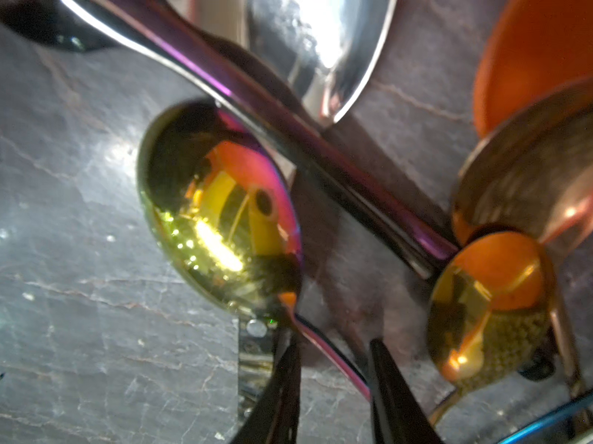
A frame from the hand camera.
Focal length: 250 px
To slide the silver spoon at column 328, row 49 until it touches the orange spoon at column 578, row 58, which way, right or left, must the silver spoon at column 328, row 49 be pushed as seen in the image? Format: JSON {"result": "right"}
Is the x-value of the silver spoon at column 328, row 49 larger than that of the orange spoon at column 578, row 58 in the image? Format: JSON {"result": "no"}
